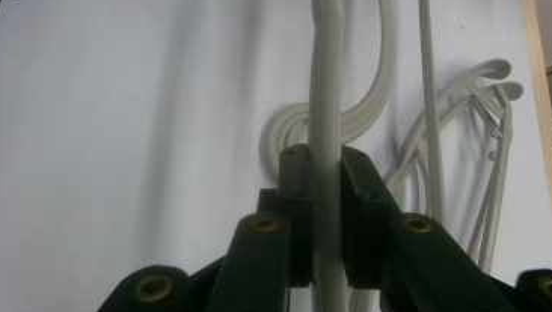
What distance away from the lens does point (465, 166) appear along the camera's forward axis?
0.984 ft

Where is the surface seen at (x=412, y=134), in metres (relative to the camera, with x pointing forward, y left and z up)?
(0.263, -0.112, 0.017)

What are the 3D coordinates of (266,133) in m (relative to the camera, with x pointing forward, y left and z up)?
(0.209, 0.006, 0.014)

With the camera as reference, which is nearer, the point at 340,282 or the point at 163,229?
the point at 340,282

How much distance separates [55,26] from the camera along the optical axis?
0.16m

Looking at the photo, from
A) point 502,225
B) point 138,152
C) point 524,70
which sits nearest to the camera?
point 138,152

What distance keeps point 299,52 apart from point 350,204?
174 millimetres

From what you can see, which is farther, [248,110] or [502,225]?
[502,225]

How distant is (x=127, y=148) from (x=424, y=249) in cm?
15.3

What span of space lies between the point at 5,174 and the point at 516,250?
1.327 feet

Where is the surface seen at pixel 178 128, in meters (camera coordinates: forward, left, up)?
(0.184, 0.054, 0.015)

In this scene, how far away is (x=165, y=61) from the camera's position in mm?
187

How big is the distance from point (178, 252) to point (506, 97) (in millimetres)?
333

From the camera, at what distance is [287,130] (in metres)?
0.21

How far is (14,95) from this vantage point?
153 mm

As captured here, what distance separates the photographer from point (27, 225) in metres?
0.15

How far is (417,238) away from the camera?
0.209 ft

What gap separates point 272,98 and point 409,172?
0.414 ft

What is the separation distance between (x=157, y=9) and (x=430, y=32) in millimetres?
250

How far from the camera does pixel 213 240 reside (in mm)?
182

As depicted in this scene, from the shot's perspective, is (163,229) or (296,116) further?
(296,116)

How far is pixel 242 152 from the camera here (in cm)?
19.9

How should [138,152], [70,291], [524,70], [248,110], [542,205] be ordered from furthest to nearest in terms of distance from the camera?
[524,70], [542,205], [248,110], [138,152], [70,291]
